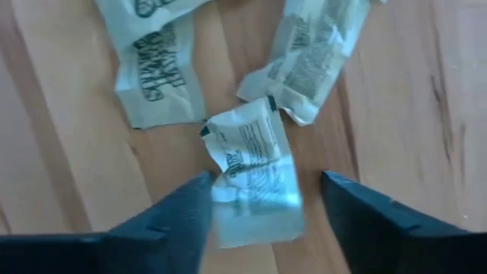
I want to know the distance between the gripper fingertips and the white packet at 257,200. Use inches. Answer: 0.6 in
